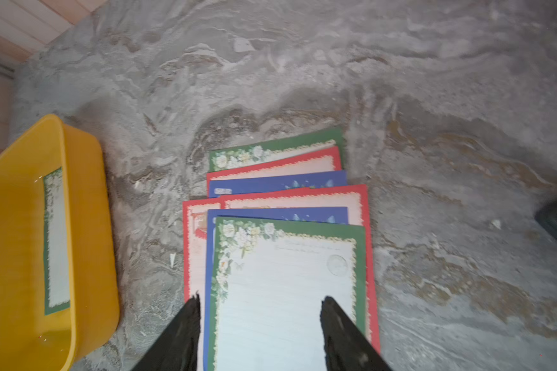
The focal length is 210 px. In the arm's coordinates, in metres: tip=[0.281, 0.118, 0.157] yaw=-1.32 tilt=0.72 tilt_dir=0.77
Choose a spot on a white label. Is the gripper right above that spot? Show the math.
White label: pixel (223, 190)
Where the gripper would land: (317, 260)
Error right in the picture ≈ -0.117 m
Error up in the picture ≈ 0.074 m
Picture right, in the arm's axes = (cos(yaw), sin(yaw)) = (cos(-1.32), sin(-1.32)) = (0.248, -0.969)
Picture up, in the arm's axes = (-sin(yaw), cos(yaw)) = (0.969, 0.248)
Move = error right × picture right + error up × picture up = -0.117 × (0.248, -0.969) + 0.074 × (0.969, 0.248) = (0.043, 0.132) m
Target = tip + move = (0.281, 0.118) + (0.043, 0.132) = (0.324, 0.250) m
Distance to move = √(0.043² + 0.132²) = 0.139 m
Lined up (within 0.02 m)? 0.139 ≥ 0.02, so no
